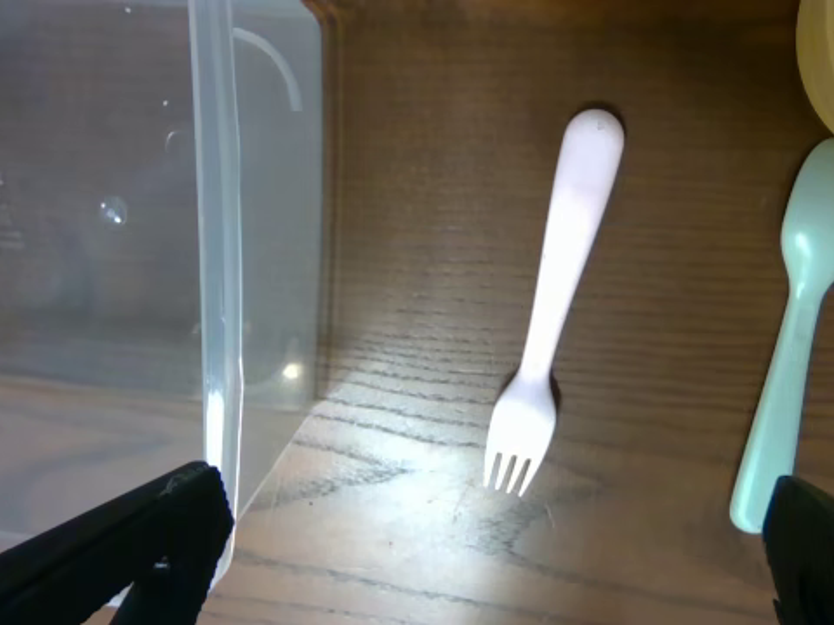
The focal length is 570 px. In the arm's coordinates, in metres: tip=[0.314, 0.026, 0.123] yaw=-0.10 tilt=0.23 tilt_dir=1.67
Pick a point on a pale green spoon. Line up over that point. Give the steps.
Pale green spoon: pixel (831, 205)
Going straight down, the gripper lands at: (505, 329)
Gap right in the picture ≈ 0.117 m
Gap up in the picture ≈ 0.051 m
Picture right, in the arm's axes = (cos(yaw), sin(yaw)) = (cos(-0.10), sin(-0.10)) = (0.995, -0.100)
Picture up, in the arm's axes = (-sin(yaw), cos(yaw)) = (0.100, 0.995)
Move = gap right × picture right + gap up × picture up = 0.117 × (0.995, -0.100) + 0.051 × (0.100, 0.995) = (0.122, 0.039) m
Target = tip + move = (0.314, 0.026) + (0.122, 0.039) = (0.436, 0.065) m
Distance to move = √(0.122² + 0.039²) = 0.128 m
Lined up before moving (within 0.02 m)? 0.128 ≥ 0.02, so no
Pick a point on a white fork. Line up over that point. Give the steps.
White fork: pixel (522, 424)
Going straight down, the gripper lands at: (505, 329)
Gap right in the picture ≈ 0.008 m
Gap up in the picture ≈ -0.036 m
Picture right, in the arm's axes = (cos(yaw), sin(yaw)) = (cos(-0.10), sin(-0.10)) = (0.995, -0.100)
Picture up, in the arm's axes = (-sin(yaw), cos(yaw)) = (0.100, 0.995)
Move = gap right × picture right + gap up × picture up = 0.008 × (0.995, -0.100) + (-0.036) × (0.100, 0.995) = (0.004, -0.037) m
Target = tip + move = (0.314, 0.026) + (0.004, -0.037) = (0.318, -0.011) m
Distance to move = √(0.004² + (-0.037)²) = 0.037 m
Lined up before moving (within 0.02 m)? 0.037 ≥ 0.02, so no
